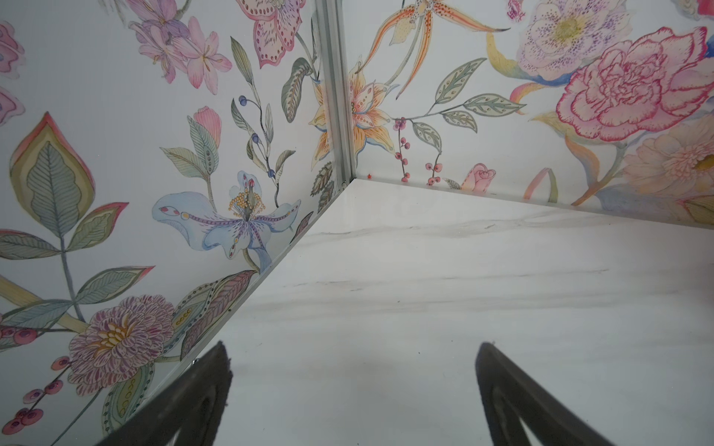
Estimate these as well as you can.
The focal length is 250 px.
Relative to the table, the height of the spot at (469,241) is 0.00 m.
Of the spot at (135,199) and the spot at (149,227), the spot at (135,199) is higher.
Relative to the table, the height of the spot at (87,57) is 0.25 m.
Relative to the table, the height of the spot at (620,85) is 0.16 m.
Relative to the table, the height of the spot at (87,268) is 0.11 m.
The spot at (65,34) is 0.26 m above the table.
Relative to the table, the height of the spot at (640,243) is 0.00 m.
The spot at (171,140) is 0.17 m above the table.
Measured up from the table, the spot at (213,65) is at 0.23 m.
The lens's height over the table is 0.25 m.
